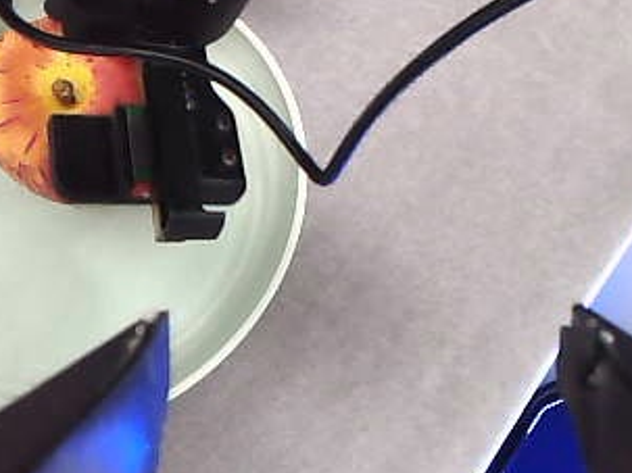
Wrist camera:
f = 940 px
(1) Point to the apple, then give the depth in inches.
Solution: x=42, y=90, 13.5 in
(2) distance from camera to the spot at pixel x=209, y=424? Give it in inches. Reply in plain English.
Solution: Looks like 15.0 in.
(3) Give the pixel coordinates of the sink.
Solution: I can't spot any sink.
